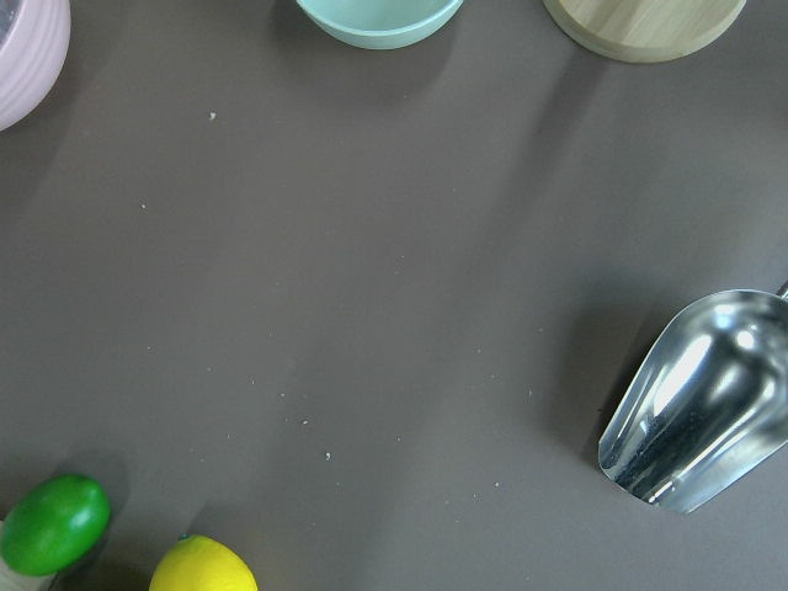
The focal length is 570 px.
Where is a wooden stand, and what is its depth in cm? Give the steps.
Location: (647, 31)
Edge pixels: (564, 31), (724, 31)
Size in pixels = 724 − 564 = 160 px
Physical size ≈ 10.8 cm
Distance from the camera = focal length × physical size / size in pixels = 570 × 10.8 / 160 = 38.5 cm
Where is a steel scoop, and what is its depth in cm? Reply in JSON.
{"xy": [702, 415], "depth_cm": 35.7}
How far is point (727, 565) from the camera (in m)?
0.361
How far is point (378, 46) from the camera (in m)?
0.375
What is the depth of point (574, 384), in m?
0.380
